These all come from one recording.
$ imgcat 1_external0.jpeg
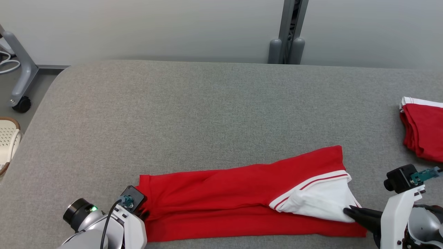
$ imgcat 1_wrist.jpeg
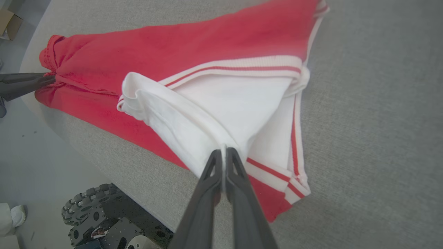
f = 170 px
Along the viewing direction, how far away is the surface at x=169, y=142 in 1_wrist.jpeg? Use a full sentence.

The distance between the lens and the surface at x=169, y=142 in 1_wrist.jpeg is 13.2 cm.

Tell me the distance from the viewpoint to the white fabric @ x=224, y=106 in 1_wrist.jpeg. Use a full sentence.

Looking through the camera, the white fabric @ x=224, y=106 in 1_wrist.jpeg is about 13.4 cm away.

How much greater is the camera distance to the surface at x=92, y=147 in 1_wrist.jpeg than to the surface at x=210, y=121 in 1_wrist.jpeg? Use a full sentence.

Behind the surface at x=210, y=121 in 1_wrist.jpeg, at a greater camera distance, sits the surface at x=92, y=147 in 1_wrist.jpeg, by 11.4 cm.

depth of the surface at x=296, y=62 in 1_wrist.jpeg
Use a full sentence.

Measured from the camera, the surface at x=296, y=62 in 1_wrist.jpeg is 12.1 cm away.

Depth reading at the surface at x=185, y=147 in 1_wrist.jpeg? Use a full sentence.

The surface at x=185, y=147 in 1_wrist.jpeg lies at roughly 11.9 cm from the camera.

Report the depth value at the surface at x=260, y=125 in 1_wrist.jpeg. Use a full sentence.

The distance from the camera to the surface at x=260, y=125 in 1_wrist.jpeg is 12.1 cm.

